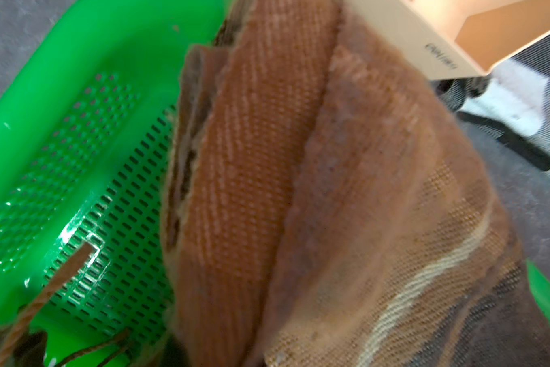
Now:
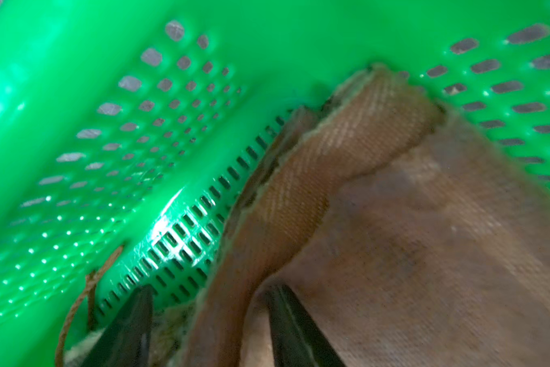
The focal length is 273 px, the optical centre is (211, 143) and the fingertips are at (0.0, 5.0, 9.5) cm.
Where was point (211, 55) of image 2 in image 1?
[116, 82]
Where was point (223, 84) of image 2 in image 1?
[124, 95]
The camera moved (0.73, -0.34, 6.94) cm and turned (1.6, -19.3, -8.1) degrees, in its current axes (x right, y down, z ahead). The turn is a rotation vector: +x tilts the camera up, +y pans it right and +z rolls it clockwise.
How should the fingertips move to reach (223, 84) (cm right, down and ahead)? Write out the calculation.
Same point in image 1: (124, 95)
Lens distortion: small, but non-square pixels can throw off triangulation
Depth by eye ≈ 9.7 cm
Right of the camera = (x - centre x) × depth / focal length = (223 - 211) × 9.7 / 273 = 0.4 cm
Down from the camera = (y - centre y) × depth / focal length = (84 - 143) × 9.7 / 273 = -2.1 cm
From the fingertips = (right, down, depth) - fingertips = (0.4, -2.1, 9.7) - (0.0, 5.0, 9.5) = (0.4, -7.1, 0.2) cm
Would the fingertips close on that exact spot? no
